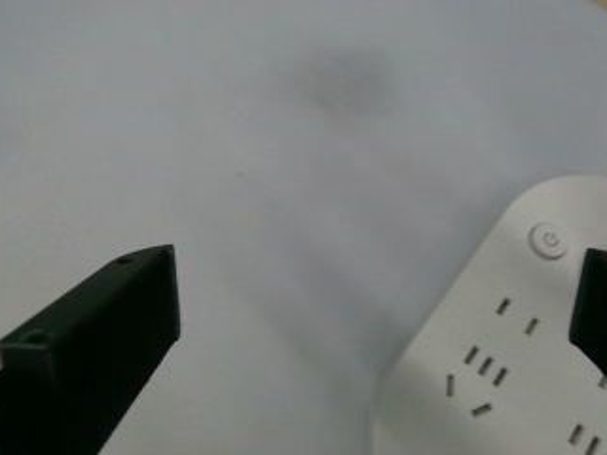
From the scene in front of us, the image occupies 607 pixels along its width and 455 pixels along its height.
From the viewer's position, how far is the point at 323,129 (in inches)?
9.15

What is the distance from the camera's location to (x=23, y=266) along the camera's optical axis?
0.21 m

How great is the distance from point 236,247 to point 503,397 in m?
0.14

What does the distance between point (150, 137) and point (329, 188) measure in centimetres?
10.7

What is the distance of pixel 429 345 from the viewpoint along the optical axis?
0.510ft

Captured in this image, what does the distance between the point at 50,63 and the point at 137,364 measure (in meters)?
0.26

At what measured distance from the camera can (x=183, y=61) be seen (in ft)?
0.85

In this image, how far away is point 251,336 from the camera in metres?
0.19

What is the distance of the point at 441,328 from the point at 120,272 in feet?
0.40

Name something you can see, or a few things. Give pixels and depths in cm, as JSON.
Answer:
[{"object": "round button", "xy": [549, 237], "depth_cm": 16.6}]

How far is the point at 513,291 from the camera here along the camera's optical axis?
0.16 metres

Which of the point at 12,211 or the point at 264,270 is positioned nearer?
the point at 264,270

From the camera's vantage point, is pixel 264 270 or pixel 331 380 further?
pixel 264 270

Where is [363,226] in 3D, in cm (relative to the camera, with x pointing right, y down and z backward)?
(3.1, 0.0, -20.8)

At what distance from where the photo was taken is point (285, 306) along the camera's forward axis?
7.72 inches

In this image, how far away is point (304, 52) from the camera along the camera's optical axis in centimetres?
25.5

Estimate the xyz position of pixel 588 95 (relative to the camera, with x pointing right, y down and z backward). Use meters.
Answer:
(0.167, -0.077, -0.228)

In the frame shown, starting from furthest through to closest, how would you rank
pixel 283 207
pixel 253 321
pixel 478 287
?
pixel 283 207, pixel 253 321, pixel 478 287
